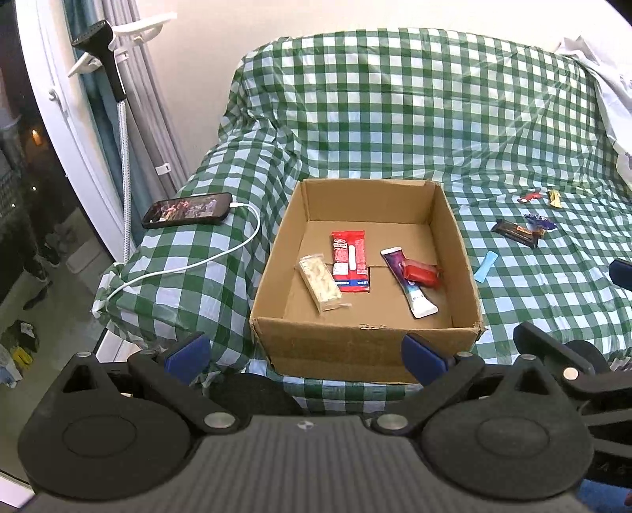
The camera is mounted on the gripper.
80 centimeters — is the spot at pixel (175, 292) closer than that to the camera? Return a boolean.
true

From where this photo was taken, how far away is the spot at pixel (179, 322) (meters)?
0.33 meters

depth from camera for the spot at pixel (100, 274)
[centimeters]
106 centimeters

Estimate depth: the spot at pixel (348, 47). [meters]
0.63 meters

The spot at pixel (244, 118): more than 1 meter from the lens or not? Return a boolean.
false

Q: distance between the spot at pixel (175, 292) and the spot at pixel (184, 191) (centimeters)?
26 centimeters

